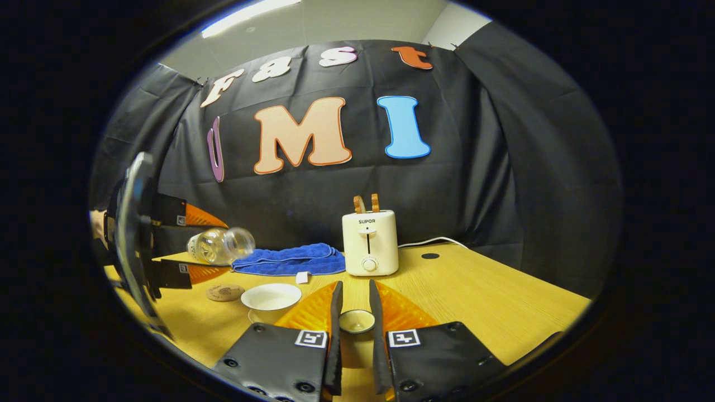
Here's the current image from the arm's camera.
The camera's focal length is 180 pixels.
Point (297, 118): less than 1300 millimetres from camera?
yes
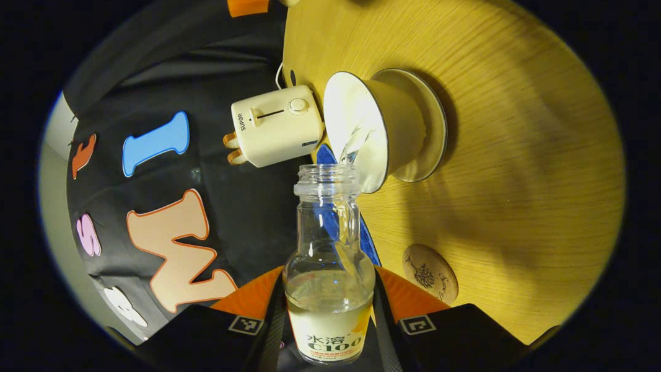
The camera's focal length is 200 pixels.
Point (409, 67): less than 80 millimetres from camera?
no
